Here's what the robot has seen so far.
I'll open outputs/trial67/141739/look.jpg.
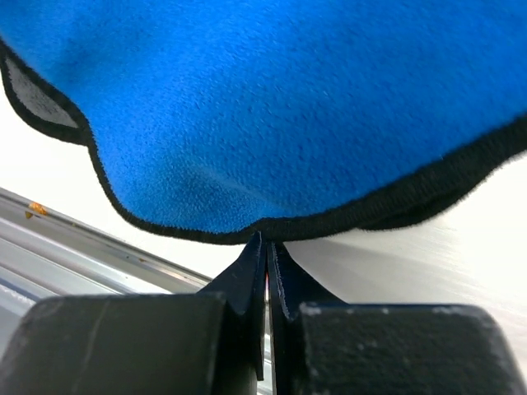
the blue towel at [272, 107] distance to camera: 4.5 inches.
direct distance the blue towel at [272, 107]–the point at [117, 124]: 2.8 inches.
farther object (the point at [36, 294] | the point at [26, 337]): The point at [36, 294].
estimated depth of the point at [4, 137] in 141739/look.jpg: 7.9 inches.
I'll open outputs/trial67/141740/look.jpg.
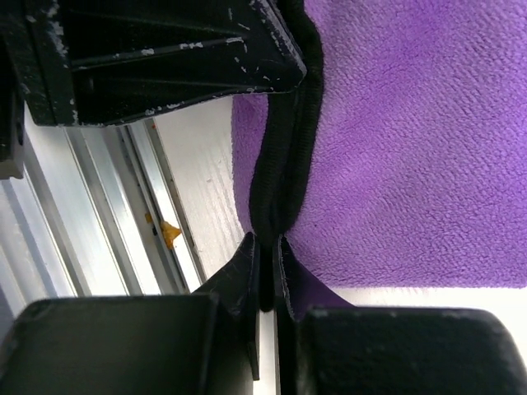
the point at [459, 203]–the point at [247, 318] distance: 3.9 inches.
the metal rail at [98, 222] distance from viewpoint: 6.6 inches.
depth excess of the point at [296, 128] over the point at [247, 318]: 2.5 inches.
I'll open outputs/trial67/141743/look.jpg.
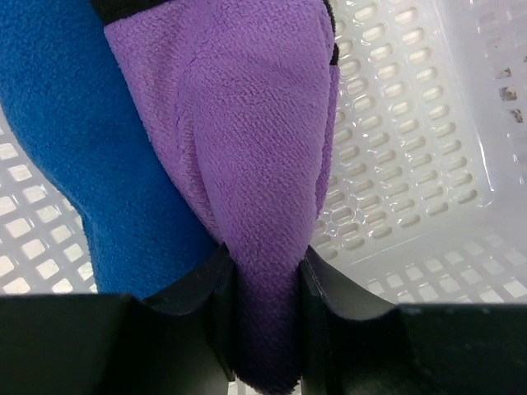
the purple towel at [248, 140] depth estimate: 4.1 inches.
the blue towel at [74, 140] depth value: 4.5 inches.
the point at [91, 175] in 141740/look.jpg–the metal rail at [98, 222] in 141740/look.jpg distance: 1.0 inches.
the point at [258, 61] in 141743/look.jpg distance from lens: 4.2 inches.
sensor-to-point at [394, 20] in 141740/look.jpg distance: 4.5 inches.
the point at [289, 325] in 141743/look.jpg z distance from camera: 4.1 inches.
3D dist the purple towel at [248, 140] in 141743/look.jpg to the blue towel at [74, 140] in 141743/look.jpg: 2.5 inches.
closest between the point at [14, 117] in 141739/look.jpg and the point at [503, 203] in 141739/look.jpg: The point at [503, 203] in 141739/look.jpg.
